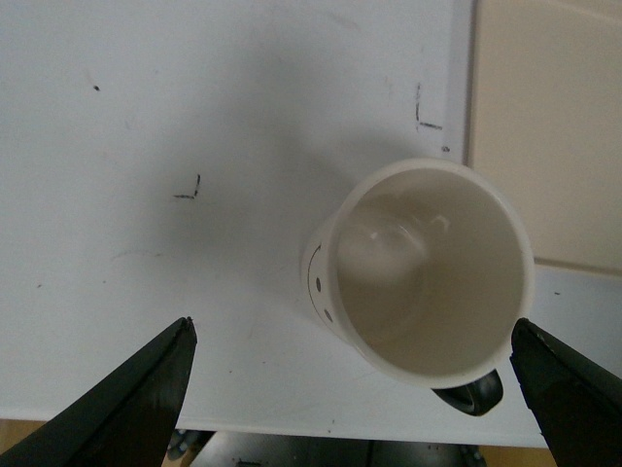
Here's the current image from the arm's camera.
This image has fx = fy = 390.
Please give distance of point (192, 307) from point (334, 35). Answer in cm.

20.1 cm

Tell which is farther away: point (35, 440) or point (85, 309).

point (85, 309)

Find the depth of the mug at (428, 272). Answer in cm.

24.4 cm

